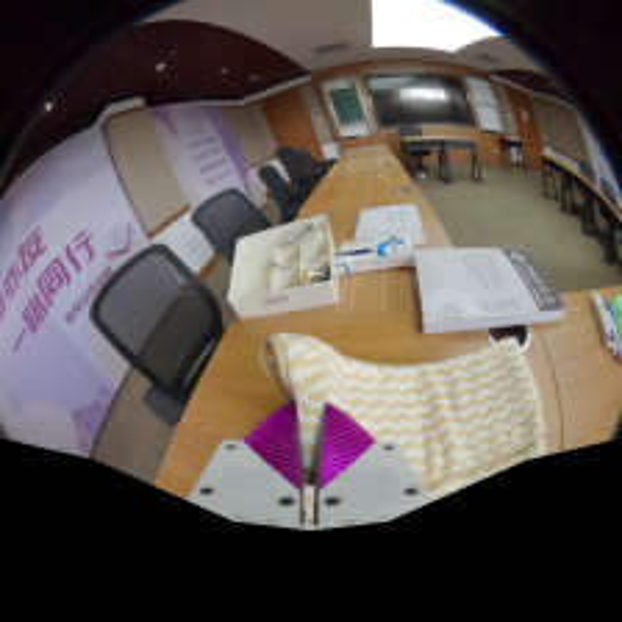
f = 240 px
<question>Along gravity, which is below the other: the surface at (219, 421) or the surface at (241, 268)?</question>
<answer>Of the surface at (219, 421) and the surface at (241, 268), the surface at (219, 421) is lower.</answer>
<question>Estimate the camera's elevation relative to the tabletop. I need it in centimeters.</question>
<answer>The lens's height over the tabletop is 29 centimetres.</answer>
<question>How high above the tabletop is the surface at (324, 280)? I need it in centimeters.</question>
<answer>Measured up from the tabletop, the surface at (324, 280) is at 4 centimetres.</answer>
